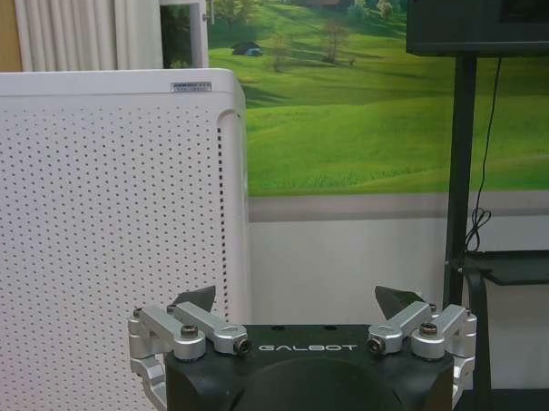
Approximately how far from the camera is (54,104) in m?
0.625

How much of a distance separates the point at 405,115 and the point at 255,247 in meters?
0.631

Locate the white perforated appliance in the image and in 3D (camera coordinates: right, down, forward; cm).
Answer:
(105, 233), at (-30.9, 5.2, 65.6)

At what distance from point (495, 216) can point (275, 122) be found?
77.7 cm

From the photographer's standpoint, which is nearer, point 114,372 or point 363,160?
point 114,372

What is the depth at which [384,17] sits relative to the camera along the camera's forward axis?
107.7 cm

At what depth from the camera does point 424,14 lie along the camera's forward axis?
83.0 cm

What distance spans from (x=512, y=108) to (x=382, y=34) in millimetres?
467

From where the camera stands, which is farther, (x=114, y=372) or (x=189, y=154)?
(x=114, y=372)

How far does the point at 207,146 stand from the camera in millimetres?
633

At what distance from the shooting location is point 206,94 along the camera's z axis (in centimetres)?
62.0

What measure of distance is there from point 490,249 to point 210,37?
112.7cm

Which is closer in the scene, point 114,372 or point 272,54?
point 114,372

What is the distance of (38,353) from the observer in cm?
69.1

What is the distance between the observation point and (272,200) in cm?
116.2

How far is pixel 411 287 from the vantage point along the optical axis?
3.913 ft

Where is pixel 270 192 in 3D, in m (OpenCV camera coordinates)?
(-0.012, -0.040, 1.159)

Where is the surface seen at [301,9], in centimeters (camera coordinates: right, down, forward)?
(8.2, -58.9, 108.1)
